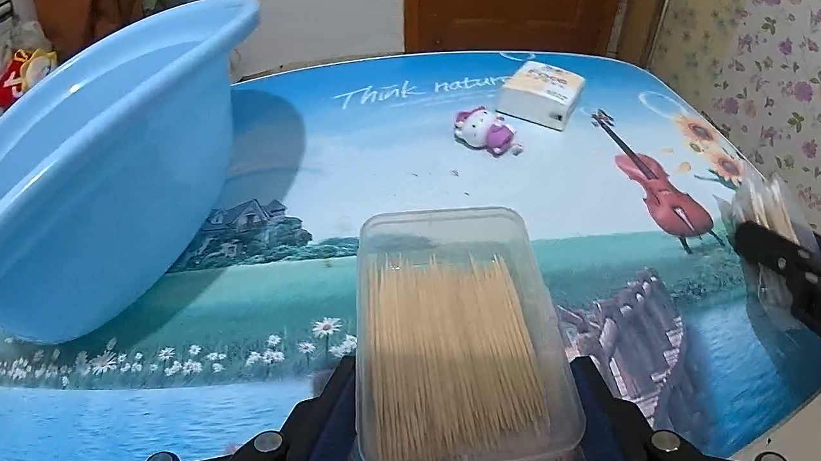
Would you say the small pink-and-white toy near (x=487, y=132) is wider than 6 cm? No
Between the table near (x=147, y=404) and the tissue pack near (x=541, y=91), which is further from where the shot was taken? The tissue pack
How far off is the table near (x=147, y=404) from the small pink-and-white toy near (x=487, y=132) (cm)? 21.6 cm
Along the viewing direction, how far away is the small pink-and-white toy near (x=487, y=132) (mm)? 213 mm
